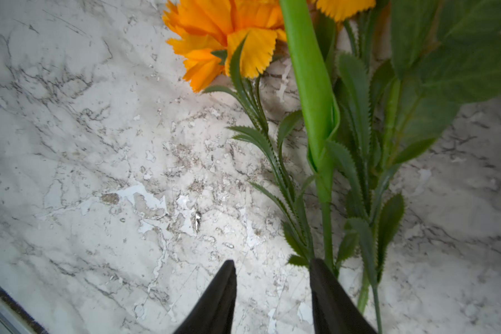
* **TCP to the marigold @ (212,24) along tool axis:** 0.05 meters.
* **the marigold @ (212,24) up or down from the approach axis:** Up.
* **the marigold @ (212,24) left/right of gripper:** Left.
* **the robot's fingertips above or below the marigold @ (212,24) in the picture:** Below.
